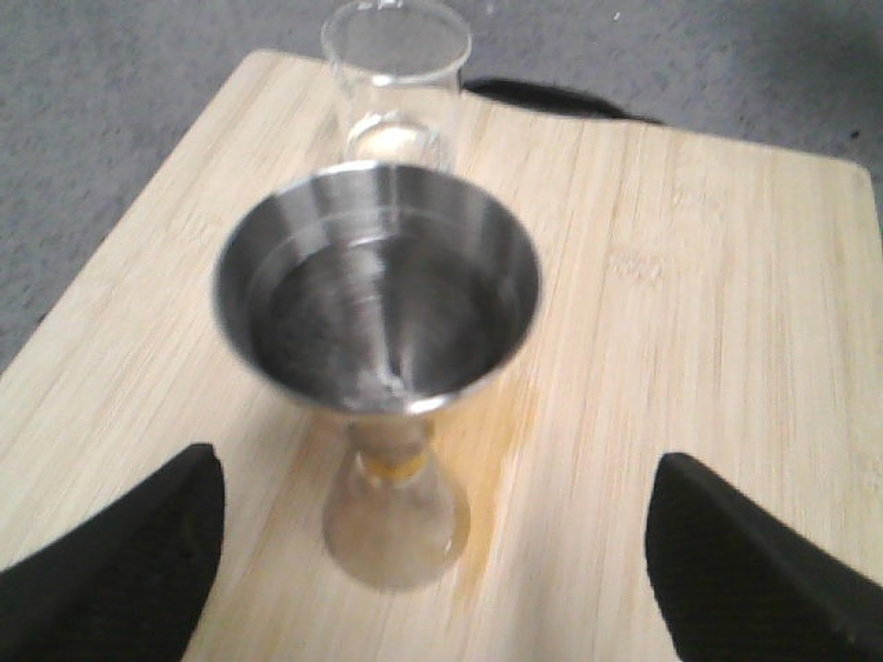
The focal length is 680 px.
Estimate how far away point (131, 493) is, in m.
0.093
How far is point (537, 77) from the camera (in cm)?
34.6
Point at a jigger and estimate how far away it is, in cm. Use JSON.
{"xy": [378, 283], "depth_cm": 12.6}
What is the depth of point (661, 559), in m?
0.111
